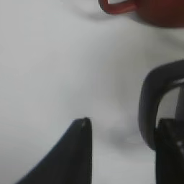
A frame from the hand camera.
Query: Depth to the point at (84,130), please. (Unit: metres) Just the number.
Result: 0.108
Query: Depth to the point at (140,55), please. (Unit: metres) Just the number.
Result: 0.283
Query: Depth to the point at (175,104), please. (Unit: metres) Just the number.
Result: 0.236
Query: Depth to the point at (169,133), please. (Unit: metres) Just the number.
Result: 0.105
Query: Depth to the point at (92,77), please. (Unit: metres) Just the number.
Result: 0.267
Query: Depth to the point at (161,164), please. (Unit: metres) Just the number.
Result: 0.109
